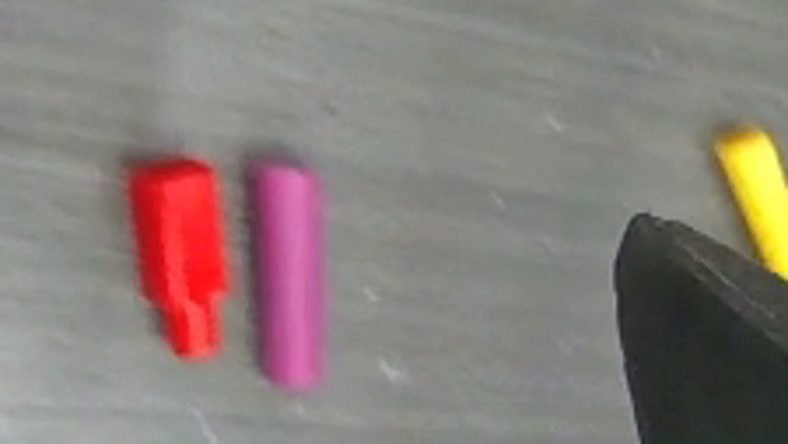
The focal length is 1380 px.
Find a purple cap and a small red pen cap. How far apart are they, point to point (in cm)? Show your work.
Purple cap: at (288, 197), depth: about 24.8 cm
Small red pen cap: at (169, 197), depth: about 23.5 cm
Gap across the image: about 2.1 cm
Depth gap = 24.8 - 23.5 = 1.3 cm
Total distance = sqrt(gap across the image^2 + depth gap^2) = sqrt(2.1^2 + 1.3^2) = 2.5 cm
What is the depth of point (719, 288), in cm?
12.0
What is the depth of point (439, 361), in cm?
28.1
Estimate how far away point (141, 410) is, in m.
0.248
